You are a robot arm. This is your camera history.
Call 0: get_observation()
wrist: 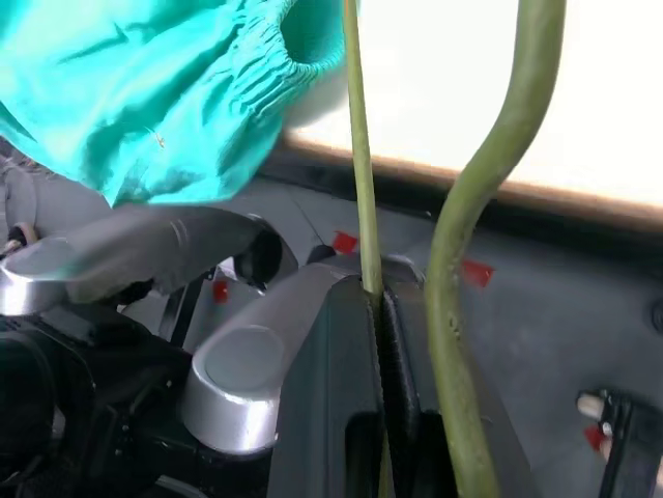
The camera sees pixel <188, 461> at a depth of 26cm.
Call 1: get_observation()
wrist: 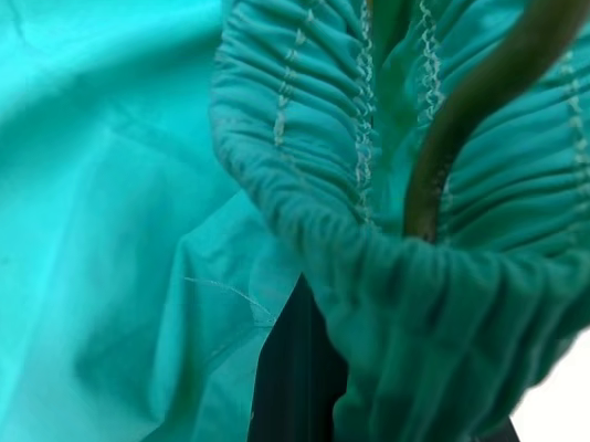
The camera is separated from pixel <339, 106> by 8cm.
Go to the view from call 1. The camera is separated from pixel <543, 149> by 6cm.
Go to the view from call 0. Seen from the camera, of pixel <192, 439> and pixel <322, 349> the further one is pixel <192, 439>.
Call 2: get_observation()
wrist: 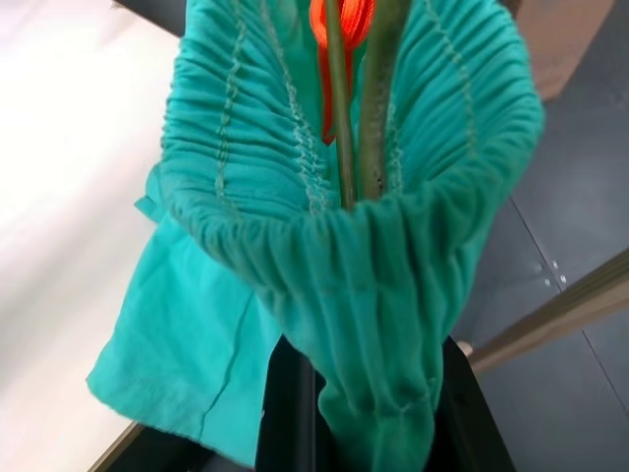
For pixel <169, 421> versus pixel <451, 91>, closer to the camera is pixel <451, 91>.
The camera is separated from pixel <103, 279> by 29cm.
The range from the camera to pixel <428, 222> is 6cm.
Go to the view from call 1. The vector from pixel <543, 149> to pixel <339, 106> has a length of 3cm.
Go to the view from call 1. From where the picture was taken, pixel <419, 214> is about 7cm away.
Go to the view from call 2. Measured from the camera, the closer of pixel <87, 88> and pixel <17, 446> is pixel <17, 446>.
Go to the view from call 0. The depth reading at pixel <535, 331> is 82cm.
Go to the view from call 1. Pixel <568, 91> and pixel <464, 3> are 2cm apart.
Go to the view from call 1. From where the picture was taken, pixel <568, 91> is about 6cm away.
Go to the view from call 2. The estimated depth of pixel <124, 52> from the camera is 42cm.
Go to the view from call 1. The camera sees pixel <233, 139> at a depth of 7cm.
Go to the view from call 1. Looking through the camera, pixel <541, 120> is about 6cm away.
